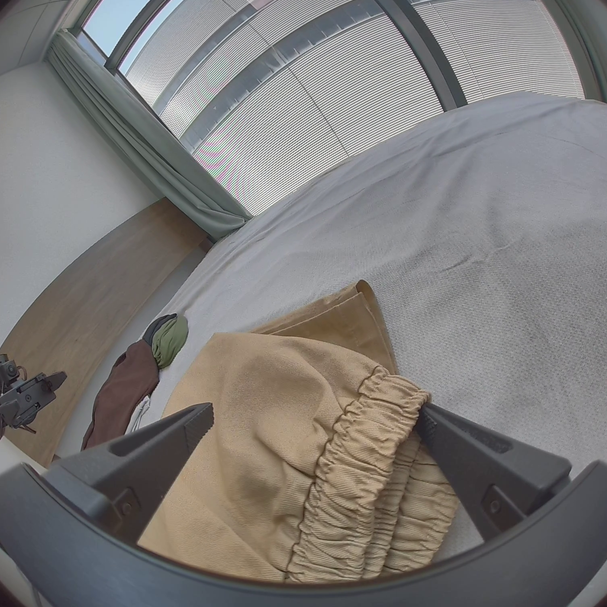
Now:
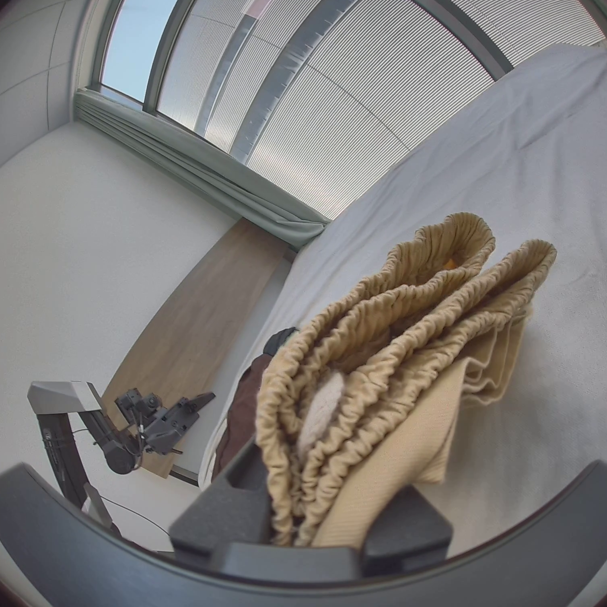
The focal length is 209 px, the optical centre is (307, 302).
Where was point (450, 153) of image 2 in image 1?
[370, 162]
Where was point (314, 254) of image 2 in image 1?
[225, 246]
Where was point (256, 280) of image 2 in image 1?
[164, 264]
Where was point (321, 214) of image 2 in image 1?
[245, 208]
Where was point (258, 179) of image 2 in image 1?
[188, 160]
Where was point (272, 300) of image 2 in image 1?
[176, 289]
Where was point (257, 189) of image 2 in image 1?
[185, 170]
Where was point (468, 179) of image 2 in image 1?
[372, 181]
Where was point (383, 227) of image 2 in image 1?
[284, 223]
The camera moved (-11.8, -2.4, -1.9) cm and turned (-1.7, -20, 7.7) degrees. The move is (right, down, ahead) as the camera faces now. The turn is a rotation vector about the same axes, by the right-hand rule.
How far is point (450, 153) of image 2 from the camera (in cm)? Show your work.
In image 1: (370, 162)
Lens distortion: too large to triangulate
Depth by eye ≈ 45.5 cm
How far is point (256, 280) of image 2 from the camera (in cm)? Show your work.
In image 1: (164, 264)
Lens distortion: too large to triangulate
Depth by eye ≈ 122.1 cm
